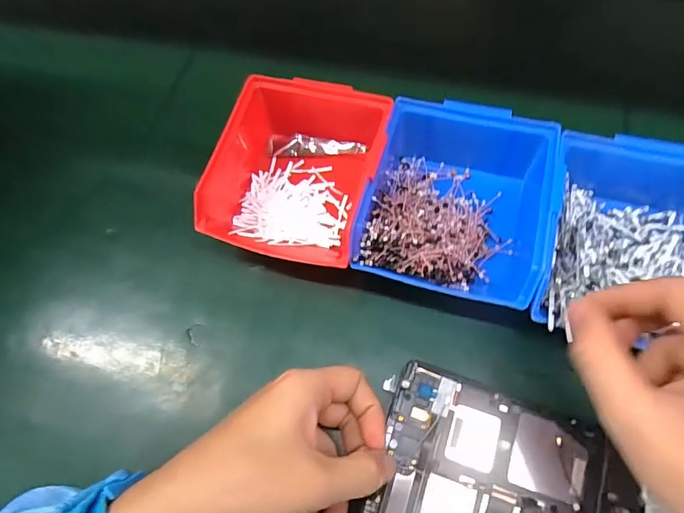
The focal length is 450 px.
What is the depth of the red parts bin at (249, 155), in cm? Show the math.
Opposite edges: (317, 81), (263, 254)
Physical size: about 14.3 cm
Apparent size = sqrt((317 - 263)^2 + (254 - 81)^2) = 181 px
Depth = focal length * physical size / apparent size = 450 * 14.3 / 181 = 35.6 cm
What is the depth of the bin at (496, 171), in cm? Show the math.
Opposite edges: (364, 191), (549, 234)
Physical size: about 14.1 cm
Apparent size = sqrt((549 - 364)^2 + (234 - 191)^2) = 190 px
Depth = focal length * physical size / apparent size = 450 * 14.1 / 190 = 33.4 cm
